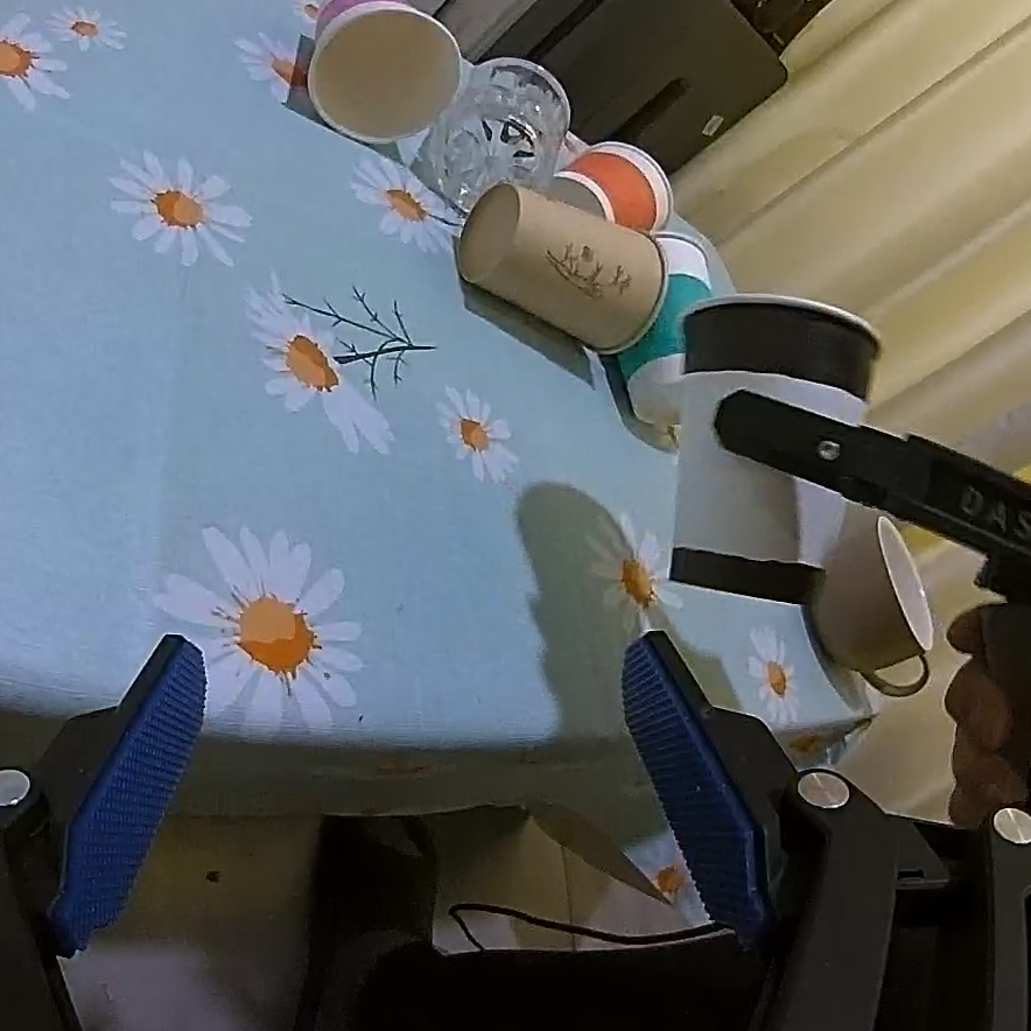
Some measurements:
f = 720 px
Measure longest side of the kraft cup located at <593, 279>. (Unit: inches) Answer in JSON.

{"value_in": 4.1}

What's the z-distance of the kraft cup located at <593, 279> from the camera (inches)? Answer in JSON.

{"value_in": 12.8}

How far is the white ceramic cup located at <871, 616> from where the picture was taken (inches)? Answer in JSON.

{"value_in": 15.1}

